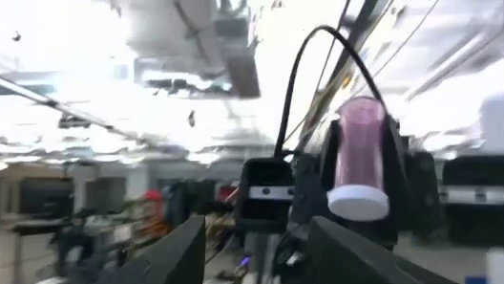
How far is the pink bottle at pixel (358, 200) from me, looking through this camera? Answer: Approximately 135mm
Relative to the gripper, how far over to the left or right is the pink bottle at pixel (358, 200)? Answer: Right: 46mm
